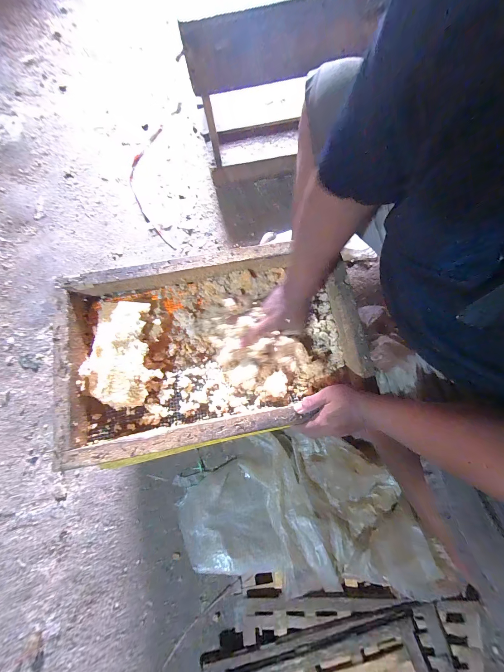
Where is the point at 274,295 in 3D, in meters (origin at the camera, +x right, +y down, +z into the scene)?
(0.049, -0.086, 0.549)

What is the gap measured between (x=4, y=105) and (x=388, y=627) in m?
1.931

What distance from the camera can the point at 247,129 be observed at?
0.836 metres

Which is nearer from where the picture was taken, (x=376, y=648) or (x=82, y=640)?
(x=376, y=648)

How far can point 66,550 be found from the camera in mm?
675

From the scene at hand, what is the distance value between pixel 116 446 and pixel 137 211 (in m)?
0.745

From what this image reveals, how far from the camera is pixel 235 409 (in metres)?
0.531

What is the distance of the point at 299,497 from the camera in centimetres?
62.5

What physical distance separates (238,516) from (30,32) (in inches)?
73.76

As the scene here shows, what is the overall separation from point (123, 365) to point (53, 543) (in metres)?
0.587

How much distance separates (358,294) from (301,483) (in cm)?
56.6

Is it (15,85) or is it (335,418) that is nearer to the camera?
(335,418)

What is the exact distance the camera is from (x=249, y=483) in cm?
67.7

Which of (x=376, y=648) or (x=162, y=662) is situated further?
(x=162, y=662)

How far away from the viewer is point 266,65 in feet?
1.794

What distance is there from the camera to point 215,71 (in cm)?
54.5

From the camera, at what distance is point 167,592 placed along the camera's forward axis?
643 millimetres

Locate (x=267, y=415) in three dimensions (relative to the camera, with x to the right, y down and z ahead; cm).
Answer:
(2.8, 14.7, 47.6)

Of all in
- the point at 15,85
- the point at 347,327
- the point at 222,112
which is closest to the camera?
the point at 347,327

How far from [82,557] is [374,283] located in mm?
1122

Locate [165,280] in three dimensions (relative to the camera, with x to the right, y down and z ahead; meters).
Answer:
(-0.192, -0.122, 0.568)

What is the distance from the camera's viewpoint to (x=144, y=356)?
1.753ft

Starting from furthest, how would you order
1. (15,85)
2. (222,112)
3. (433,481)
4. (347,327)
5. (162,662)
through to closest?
(15,85) → (222,112) → (162,662) → (347,327) → (433,481)
